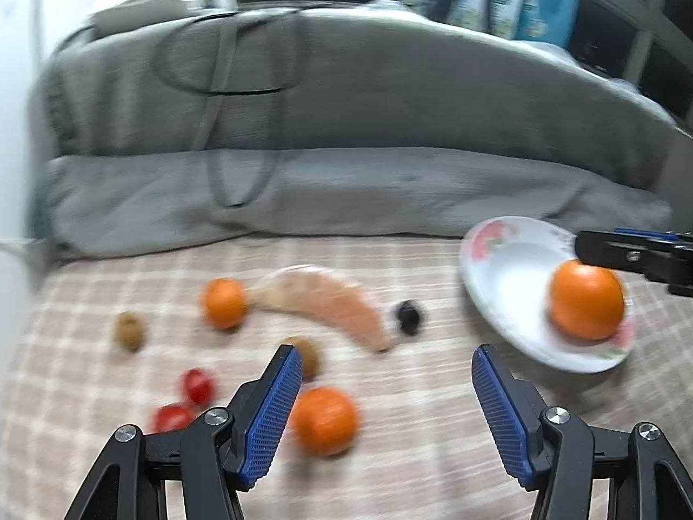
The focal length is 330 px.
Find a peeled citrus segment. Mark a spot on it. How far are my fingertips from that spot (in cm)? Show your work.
Where the fingertips would meet: at (386, 350), depth ≈ 13.1 cm
Peeled citrus segment: at (322, 294), depth ≈ 24.1 cm
Ahead = object depth − fingertip depth = 24.1 − 13.1 = 11.0 cm
Right of the fingertips ≈ -4.7 cm
Down from the fingertips ≈ -1.3 cm
Straight-line distance = √(ahead² + right² + down²) = √(11.0² + (-4.7)² + (-1.3)²) = 12.0 cm
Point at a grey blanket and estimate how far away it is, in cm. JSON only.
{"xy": [110, 206], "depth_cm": 23.8}
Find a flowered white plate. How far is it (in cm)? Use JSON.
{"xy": [508, 257], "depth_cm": 30.9}
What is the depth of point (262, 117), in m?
0.272
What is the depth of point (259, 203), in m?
0.274
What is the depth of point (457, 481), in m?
0.170
